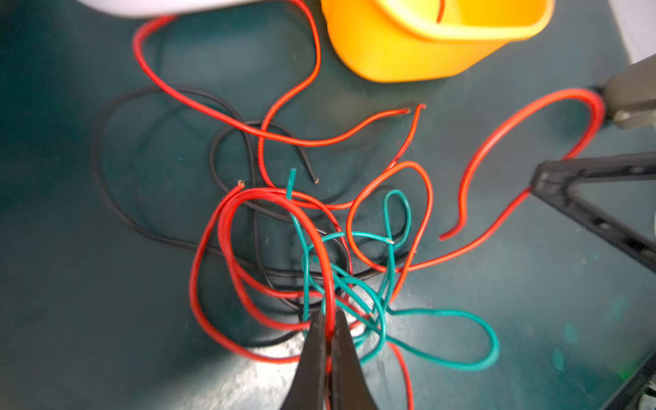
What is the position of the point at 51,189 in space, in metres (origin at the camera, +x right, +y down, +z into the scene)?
(-0.136, -0.004, 0.114)

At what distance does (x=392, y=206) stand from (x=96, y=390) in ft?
0.626

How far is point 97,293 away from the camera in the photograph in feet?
0.376

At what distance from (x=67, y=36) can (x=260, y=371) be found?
0.671 ft

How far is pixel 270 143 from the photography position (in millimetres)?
152

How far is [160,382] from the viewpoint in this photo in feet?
0.384

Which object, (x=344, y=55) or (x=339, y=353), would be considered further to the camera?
(x=344, y=55)

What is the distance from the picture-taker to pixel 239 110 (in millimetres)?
149

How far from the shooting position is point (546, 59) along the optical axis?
0.263 meters

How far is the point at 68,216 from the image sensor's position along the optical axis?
115mm

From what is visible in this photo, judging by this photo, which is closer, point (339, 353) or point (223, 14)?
point (339, 353)

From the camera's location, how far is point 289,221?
14.6cm

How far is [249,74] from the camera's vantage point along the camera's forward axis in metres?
0.154

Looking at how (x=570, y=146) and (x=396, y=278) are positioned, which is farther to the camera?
(x=570, y=146)

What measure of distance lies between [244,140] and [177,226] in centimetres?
6.1

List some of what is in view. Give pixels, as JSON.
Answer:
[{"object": "red cable", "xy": [224, 227]}]

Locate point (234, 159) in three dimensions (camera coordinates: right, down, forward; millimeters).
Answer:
(-55, -22, 144)

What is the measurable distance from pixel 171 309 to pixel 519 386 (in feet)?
0.865
